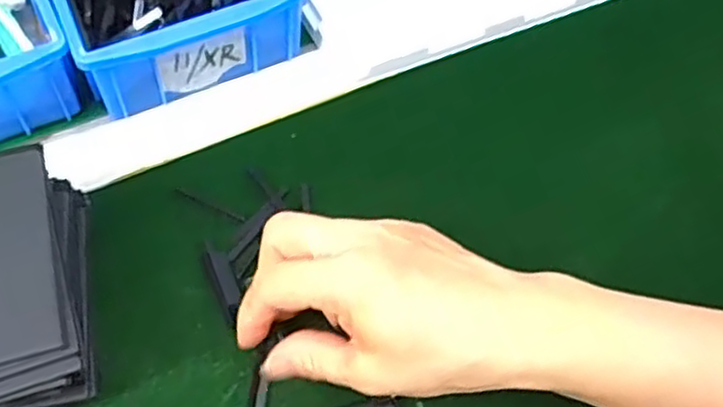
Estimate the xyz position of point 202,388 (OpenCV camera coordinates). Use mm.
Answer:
(-75, 85, 332)

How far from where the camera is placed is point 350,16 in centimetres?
45.4

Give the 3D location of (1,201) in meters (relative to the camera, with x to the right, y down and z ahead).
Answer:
(-0.159, -0.001, 0.305)

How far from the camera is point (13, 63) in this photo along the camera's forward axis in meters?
0.344

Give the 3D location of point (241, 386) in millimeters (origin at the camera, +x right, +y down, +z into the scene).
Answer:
(-57, 84, 333)

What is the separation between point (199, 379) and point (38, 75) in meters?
0.181

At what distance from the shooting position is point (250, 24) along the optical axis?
392 millimetres

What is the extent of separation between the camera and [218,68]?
1.345ft

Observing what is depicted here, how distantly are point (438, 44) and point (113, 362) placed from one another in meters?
0.259

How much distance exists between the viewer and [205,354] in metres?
0.340

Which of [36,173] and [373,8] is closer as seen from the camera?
[36,173]

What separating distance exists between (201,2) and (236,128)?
0.095m

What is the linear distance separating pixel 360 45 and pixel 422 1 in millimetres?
57

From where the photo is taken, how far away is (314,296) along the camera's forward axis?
29.9 cm

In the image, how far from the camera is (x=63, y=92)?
38.5cm

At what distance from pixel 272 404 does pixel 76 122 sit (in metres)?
0.198

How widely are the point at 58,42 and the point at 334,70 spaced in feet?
0.522

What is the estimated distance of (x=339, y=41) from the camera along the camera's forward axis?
443mm

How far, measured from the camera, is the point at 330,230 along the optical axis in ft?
1.017
